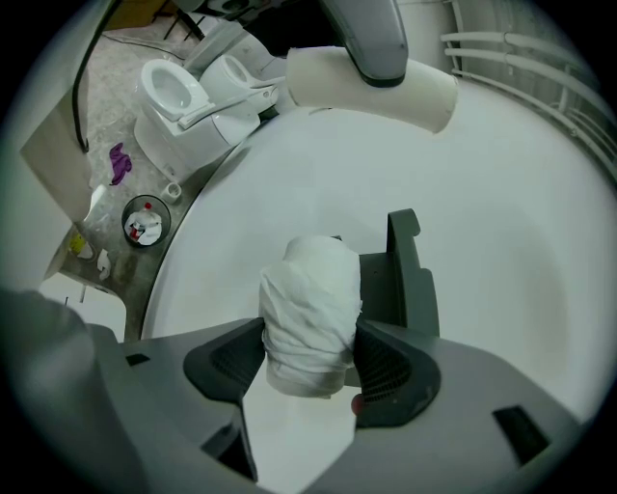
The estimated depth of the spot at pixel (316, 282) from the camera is 75 millimetres.
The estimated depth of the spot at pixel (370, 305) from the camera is 178 millimetres.
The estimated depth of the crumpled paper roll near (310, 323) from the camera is 71 millimetres.
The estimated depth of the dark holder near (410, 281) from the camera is 89 millimetres.
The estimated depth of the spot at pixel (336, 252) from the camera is 87 millimetres.
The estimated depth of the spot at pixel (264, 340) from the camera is 81 millimetres.
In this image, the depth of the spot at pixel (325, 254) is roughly 84 millimetres.
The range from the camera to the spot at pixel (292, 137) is 590 millimetres.
